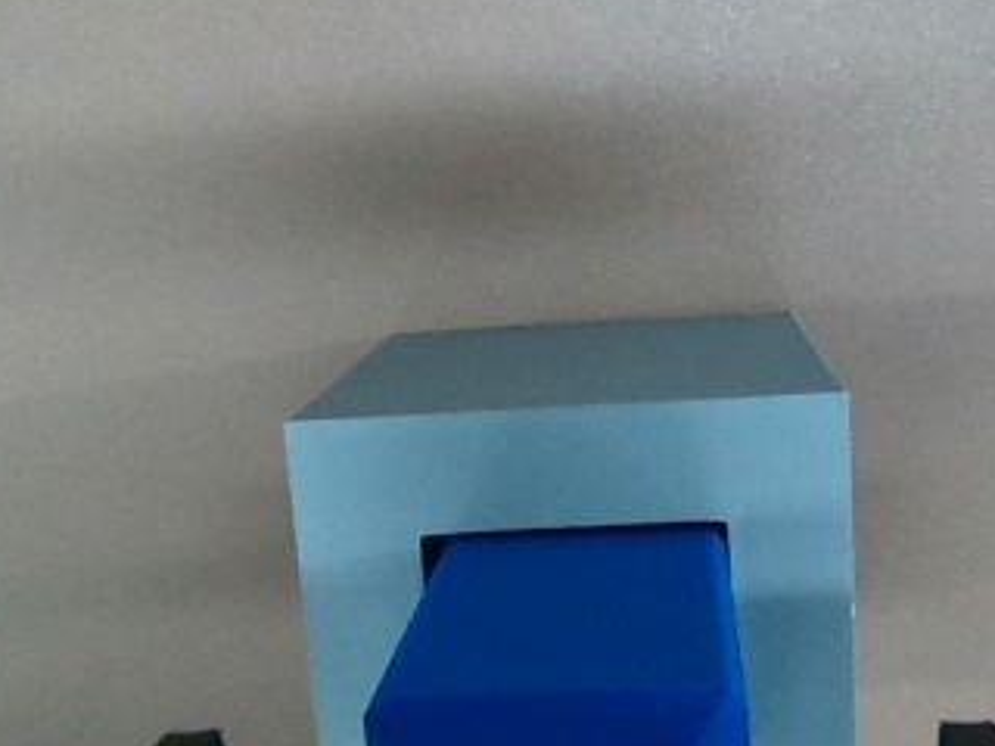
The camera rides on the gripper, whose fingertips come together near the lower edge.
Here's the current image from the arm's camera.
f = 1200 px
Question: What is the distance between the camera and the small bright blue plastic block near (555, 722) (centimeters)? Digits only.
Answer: 14.7

